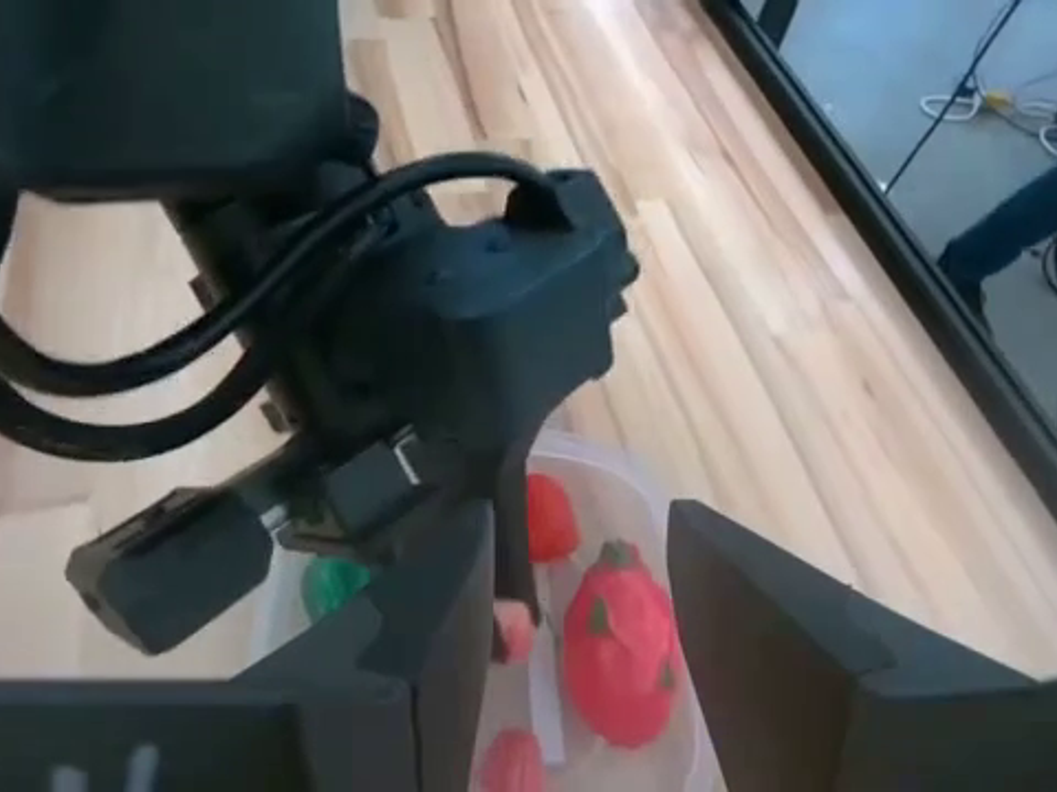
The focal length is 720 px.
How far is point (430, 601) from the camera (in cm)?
7.1
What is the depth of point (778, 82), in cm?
56.7
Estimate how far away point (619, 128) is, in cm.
52.6
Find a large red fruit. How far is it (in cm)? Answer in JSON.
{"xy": [624, 663], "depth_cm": 26.3}
